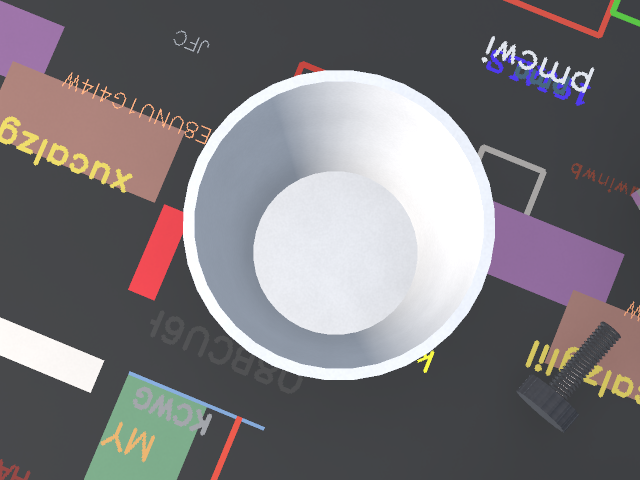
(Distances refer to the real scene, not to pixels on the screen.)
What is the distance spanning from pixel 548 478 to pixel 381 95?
14.2cm

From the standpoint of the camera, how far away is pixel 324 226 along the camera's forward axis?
1.603 ft

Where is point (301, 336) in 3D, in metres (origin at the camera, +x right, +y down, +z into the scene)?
(-0.006, 0.029, 0.462)

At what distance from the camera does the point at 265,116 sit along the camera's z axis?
0.423 m

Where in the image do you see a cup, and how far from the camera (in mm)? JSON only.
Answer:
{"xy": [339, 225], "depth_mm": 489}

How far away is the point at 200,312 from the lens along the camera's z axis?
490 millimetres

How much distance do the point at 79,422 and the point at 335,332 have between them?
0.085 m

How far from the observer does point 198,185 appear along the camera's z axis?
0.410 m

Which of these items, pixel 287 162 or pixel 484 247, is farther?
pixel 287 162

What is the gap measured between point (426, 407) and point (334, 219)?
0.066m

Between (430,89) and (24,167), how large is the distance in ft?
0.434

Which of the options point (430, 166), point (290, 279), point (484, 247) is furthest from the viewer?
point (290, 279)

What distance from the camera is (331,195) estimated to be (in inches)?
19.27

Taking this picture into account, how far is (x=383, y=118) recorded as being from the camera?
1.425 feet

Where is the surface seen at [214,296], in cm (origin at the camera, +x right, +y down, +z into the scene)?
(-2.8, 1.5, 40.8)

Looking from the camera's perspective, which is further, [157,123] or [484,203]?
[157,123]

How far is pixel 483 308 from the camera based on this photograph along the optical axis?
0.490 m

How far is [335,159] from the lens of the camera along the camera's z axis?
1.570 feet
